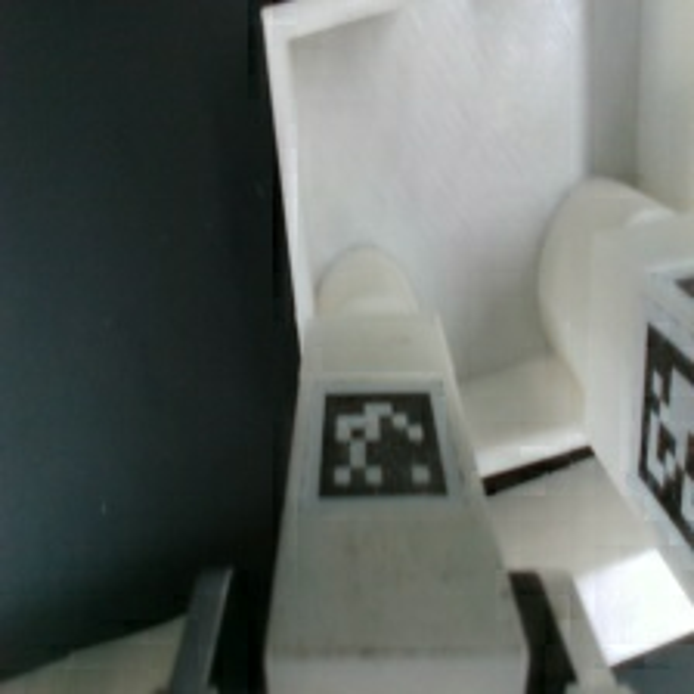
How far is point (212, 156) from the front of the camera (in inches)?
5.17

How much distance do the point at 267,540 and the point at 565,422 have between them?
0.091 metres

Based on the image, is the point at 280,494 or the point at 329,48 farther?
the point at 280,494

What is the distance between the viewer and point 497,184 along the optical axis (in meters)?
0.139

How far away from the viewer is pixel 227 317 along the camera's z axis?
140 millimetres

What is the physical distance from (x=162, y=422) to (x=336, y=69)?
7.6cm

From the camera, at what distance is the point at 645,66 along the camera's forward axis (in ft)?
0.442

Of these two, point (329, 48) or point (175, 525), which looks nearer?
point (329, 48)

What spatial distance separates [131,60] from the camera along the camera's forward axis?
0.411 ft

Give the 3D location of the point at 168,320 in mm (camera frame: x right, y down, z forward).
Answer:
(-52, -3, 139)

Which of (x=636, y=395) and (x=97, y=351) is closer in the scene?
(x=636, y=395)

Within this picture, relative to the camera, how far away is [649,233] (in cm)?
11.4

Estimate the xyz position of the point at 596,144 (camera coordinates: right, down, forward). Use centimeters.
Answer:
(6.9, -3.1, 13.8)

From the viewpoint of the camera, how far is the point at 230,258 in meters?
0.137

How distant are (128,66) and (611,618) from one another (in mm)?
155

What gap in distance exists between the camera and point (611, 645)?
0.460 ft

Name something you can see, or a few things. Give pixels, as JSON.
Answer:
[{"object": "tagged post", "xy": [385, 466]}]

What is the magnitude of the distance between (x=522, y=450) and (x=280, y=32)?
0.291 ft
